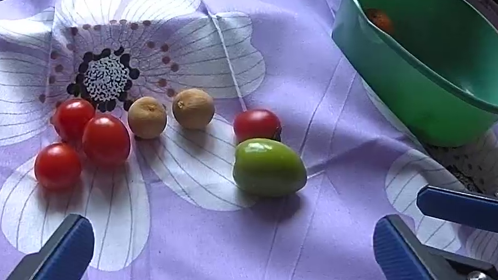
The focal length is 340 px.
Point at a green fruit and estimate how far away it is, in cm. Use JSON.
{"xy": [268, 168], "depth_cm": 18.5}
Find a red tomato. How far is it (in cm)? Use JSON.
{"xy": [58, 163], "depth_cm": 16.6}
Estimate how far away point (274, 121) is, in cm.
21.3
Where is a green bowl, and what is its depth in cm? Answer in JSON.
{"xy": [445, 87], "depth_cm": 18.7}
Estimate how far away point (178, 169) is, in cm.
20.1
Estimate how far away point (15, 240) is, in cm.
13.6
